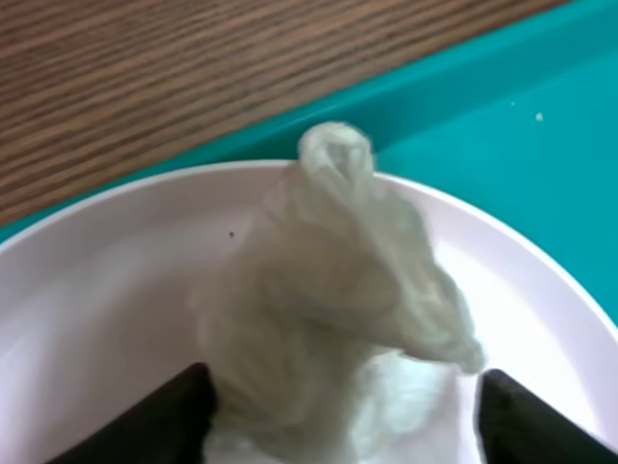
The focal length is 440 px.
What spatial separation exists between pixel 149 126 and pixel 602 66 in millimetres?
130

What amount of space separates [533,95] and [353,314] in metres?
0.086

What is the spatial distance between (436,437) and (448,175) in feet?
0.229

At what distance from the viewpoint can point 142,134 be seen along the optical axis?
0.119m

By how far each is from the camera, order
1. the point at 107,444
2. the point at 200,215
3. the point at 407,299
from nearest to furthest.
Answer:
the point at 107,444, the point at 407,299, the point at 200,215

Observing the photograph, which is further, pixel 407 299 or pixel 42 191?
pixel 42 191

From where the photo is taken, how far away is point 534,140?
12.1 centimetres

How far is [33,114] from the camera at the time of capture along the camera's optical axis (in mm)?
118

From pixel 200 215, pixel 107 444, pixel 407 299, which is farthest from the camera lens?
pixel 200 215

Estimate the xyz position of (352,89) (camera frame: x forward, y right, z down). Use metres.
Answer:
(0.109, 0.011, -0.035)

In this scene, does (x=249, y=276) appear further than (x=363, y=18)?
No

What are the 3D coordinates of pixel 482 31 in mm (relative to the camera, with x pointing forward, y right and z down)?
(125, 51, -59)

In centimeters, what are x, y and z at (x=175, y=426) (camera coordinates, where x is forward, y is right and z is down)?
(7.8, -2.3, 3.4)

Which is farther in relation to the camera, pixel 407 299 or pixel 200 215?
pixel 200 215

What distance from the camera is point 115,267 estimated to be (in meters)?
0.107

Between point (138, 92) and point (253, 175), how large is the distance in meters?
0.047

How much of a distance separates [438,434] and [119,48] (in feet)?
0.431

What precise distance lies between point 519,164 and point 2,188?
5.41 inches

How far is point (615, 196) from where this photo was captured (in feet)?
0.398

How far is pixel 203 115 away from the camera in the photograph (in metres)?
0.121

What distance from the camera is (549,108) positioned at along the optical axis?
0.122m

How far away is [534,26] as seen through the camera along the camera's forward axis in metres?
0.110

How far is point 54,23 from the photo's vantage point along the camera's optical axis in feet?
0.394
